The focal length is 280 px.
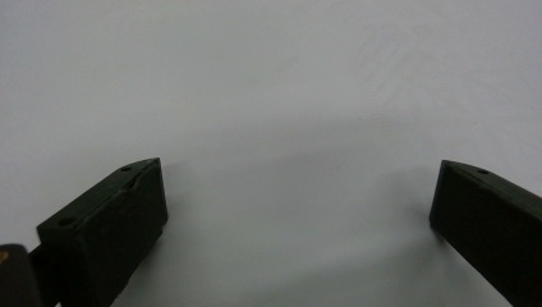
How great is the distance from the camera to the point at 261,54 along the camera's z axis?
0.470 feet

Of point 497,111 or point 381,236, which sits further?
point 497,111

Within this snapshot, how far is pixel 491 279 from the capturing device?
72 millimetres

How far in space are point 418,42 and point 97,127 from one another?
0.544 ft

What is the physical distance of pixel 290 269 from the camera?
10.2 centimetres

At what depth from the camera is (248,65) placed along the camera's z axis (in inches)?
5.51

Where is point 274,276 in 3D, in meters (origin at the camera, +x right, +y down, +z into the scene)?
(0.001, 0.045, 0.101)

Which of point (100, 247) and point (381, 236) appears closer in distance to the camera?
point (100, 247)

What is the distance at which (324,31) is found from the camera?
15.0 centimetres

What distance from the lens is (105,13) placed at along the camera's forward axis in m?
0.156

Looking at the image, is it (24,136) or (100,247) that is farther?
(24,136)

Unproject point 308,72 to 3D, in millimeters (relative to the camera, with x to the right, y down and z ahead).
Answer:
(19, -41, 138)

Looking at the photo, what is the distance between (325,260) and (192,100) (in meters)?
0.091

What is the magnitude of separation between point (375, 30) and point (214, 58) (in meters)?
0.088

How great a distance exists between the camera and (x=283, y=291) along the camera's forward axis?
0.099 m

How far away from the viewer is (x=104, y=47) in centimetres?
14.5

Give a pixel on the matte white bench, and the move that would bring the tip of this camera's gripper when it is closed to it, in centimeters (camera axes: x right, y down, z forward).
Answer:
(269,77), offset (-1.1, -4.5, 2.4)

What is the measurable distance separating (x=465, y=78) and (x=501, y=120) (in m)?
0.026
